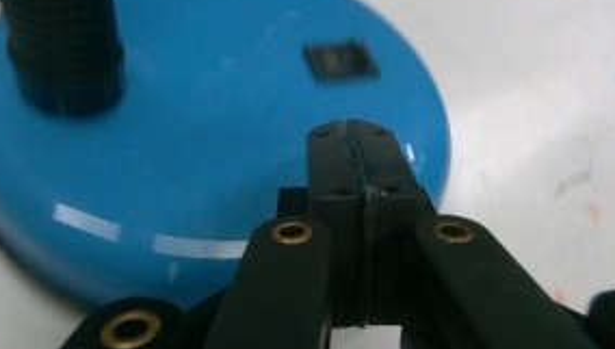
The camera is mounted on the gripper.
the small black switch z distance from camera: 150 mm
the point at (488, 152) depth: 175 mm
